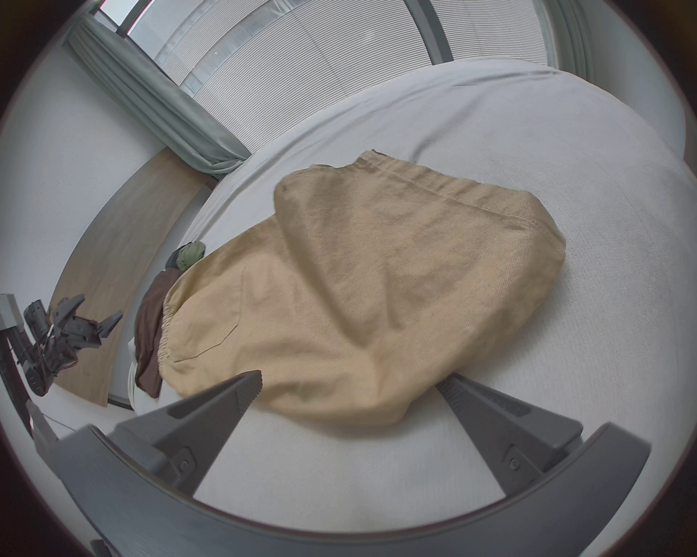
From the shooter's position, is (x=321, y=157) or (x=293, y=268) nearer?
(x=293, y=268)

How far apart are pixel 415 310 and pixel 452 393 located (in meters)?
0.05

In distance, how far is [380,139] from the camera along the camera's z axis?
258 mm

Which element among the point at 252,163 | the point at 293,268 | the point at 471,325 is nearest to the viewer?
the point at 471,325

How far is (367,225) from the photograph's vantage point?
173 mm

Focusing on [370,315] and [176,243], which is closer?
[370,315]

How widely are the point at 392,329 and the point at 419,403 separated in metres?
0.05

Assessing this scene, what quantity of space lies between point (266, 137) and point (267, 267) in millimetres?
1266

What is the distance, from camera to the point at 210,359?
16.1cm

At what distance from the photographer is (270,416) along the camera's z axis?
13.1 cm

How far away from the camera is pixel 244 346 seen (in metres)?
0.15

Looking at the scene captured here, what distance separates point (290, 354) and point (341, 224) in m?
0.12

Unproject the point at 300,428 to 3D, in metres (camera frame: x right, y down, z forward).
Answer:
(-0.035, 0.111, 0.115)

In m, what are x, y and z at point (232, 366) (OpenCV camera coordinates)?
(-0.101, 0.076, 0.140)

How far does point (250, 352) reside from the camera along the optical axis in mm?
146

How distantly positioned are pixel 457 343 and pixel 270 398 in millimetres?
135

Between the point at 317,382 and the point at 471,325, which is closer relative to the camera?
the point at 471,325

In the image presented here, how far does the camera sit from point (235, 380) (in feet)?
0.24

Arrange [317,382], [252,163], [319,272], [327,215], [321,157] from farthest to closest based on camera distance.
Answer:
1. [252,163]
2. [321,157]
3. [327,215]
4. [319,272]
5. [317,382]

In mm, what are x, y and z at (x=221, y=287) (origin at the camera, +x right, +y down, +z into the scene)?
(-167, 11, 221)

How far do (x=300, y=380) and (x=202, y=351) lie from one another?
15.2 centimetres

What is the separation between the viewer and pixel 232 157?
99.2cm

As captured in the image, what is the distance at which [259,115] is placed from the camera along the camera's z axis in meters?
0.86
